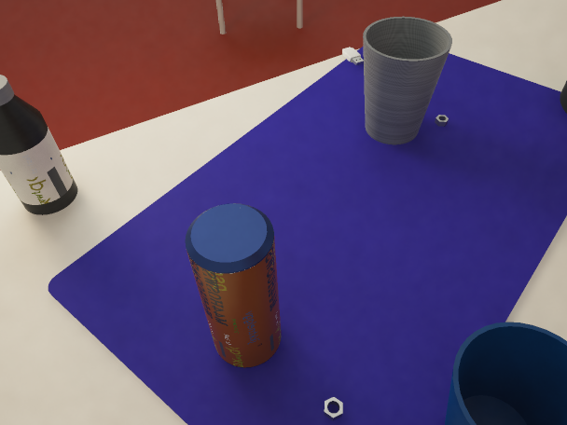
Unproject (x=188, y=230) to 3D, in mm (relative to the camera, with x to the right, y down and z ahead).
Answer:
(-57, 11, 289)

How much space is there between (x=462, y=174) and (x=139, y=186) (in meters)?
0.34

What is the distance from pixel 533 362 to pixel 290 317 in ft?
0.59

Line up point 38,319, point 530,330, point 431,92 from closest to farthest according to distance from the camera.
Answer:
point 530,330, point 38,319, point 431,92

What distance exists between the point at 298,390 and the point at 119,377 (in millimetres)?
137

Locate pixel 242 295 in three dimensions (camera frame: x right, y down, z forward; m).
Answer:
(-0.025, 0.050, 0.289)

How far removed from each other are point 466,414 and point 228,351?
0.17m

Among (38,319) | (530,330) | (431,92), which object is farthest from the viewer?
(431,92)

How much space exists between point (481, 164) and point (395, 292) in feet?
0.64

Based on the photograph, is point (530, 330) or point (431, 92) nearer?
point (530, 330)

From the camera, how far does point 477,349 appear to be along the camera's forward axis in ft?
0.99

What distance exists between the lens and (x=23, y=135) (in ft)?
1.38

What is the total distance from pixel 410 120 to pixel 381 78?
0.06 meters

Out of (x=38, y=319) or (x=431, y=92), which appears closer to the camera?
(x=38, y=319)

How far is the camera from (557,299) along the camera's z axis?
0.40 metres

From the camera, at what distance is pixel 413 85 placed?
1.535 feet

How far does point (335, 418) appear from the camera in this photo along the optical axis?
1.110 feet

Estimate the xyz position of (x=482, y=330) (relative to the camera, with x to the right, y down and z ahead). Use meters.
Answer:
(0.122, 0.072, 0.294)

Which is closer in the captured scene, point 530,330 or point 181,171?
point 530,330

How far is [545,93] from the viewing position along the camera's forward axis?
592 millimetres

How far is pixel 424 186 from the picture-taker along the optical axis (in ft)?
1.61

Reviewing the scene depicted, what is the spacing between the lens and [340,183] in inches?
19.61

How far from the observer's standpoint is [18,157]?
42.8 centimetres
